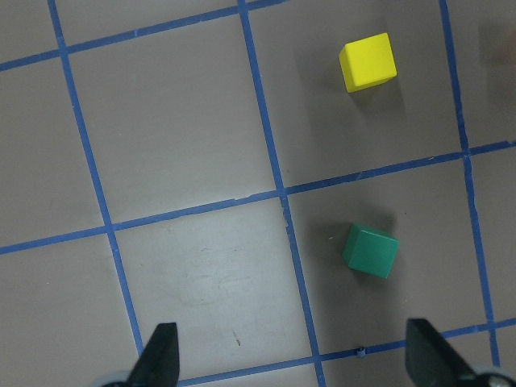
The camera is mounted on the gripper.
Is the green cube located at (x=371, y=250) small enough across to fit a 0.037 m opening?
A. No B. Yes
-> A. No
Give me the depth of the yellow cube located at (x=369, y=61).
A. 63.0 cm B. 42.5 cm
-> B. 42.5 cm
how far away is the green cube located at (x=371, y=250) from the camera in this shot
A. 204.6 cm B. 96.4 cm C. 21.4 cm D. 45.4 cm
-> D. 45.4 cm
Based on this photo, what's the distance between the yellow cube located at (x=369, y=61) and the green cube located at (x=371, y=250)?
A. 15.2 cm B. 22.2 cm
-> B. 22.2 cm
